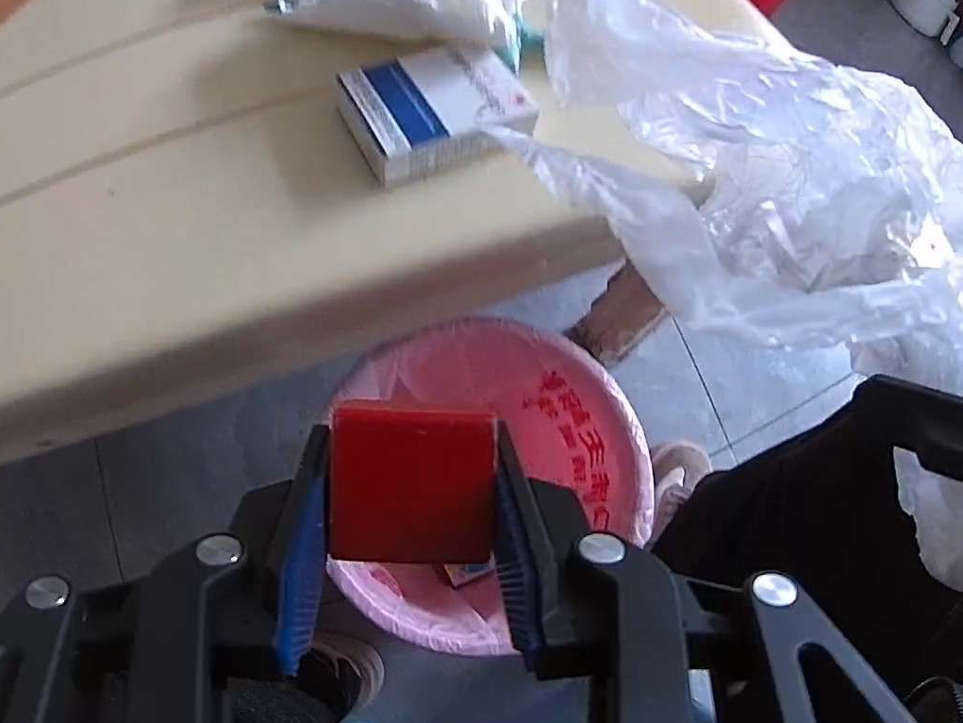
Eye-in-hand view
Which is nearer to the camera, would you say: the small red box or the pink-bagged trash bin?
The small red box.

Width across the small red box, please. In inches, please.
Roughly 1.2 inches.

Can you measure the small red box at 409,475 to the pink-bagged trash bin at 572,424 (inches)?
Roughly 17.1 inches.

